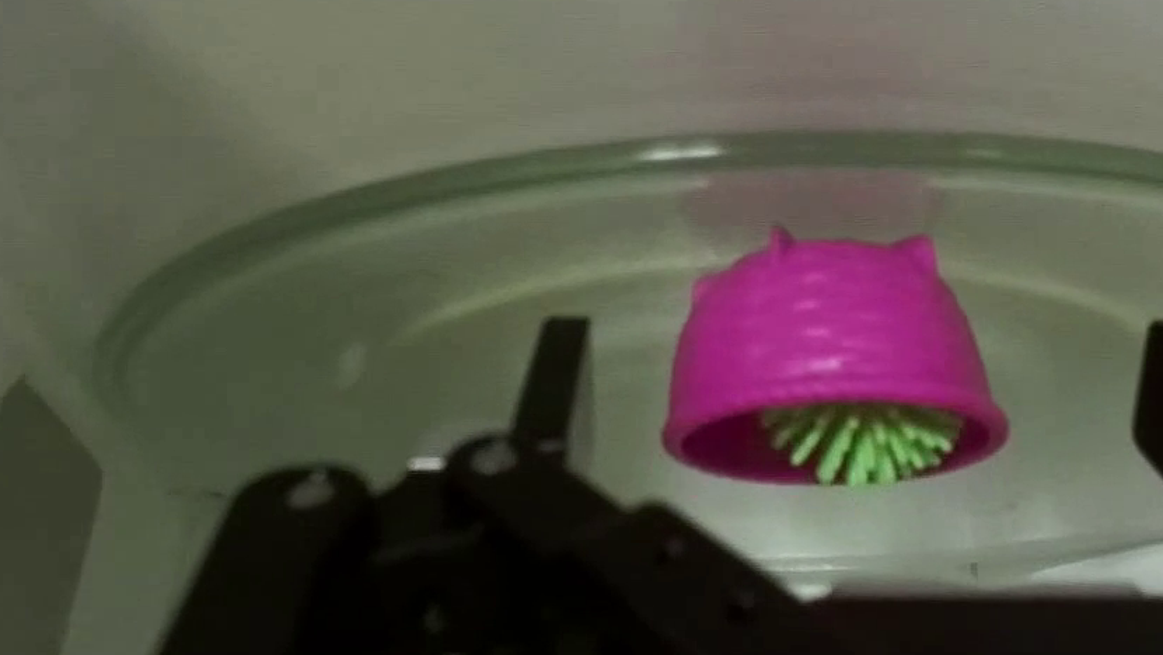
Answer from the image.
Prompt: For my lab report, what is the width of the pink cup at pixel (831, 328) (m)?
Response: 0.054

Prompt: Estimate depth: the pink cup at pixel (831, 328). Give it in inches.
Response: 6.8

